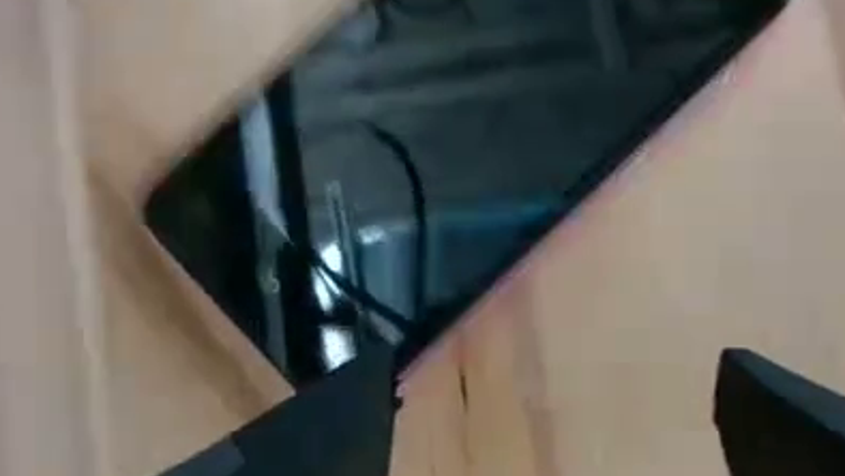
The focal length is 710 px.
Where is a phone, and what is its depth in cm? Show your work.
Location: (357, 204)
Edge pixels: (365, 0), (567, 213)
Apparent size = sqrt((567 - 365)^2 + (213 - 0)^2) = 294 px
Real size: about 7.0 cm
Depth = focal length * real size / apparent size = 710 * 7.0 / 294 = 16.9 cm
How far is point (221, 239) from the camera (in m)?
0.16
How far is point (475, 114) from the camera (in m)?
0.16
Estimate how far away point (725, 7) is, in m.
0.17
